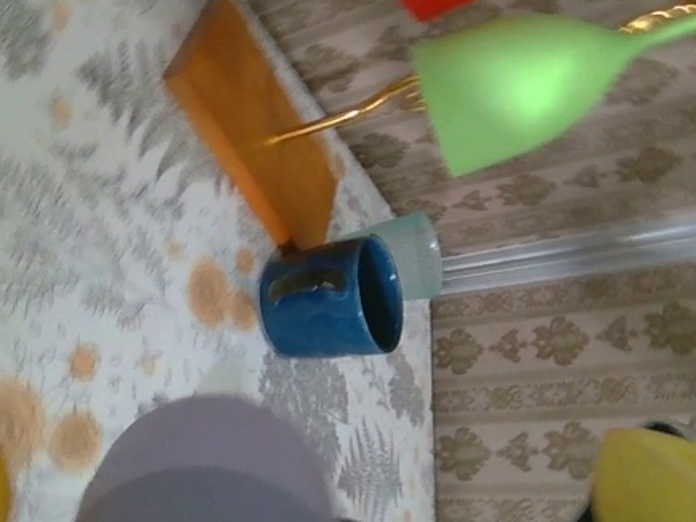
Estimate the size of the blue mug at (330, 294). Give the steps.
Actual span ≈ 8.3 cm
Edges: (327, 243), (334, 357)
Apparent span = √((334 - 327)² + (357 - 243)²) = 114 px
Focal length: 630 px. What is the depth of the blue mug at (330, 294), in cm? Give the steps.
Depth = focal length × actual span / apparent span = 630 × 8.3 / 114 = 45.9 cm
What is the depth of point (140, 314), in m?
0.360
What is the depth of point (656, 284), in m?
0.794
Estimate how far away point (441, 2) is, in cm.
34.7
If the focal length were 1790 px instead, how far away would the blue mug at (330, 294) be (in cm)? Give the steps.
Depth = focal length × actual span / apparent span = 1790 × 8.3 / 114 = 130.3 cm
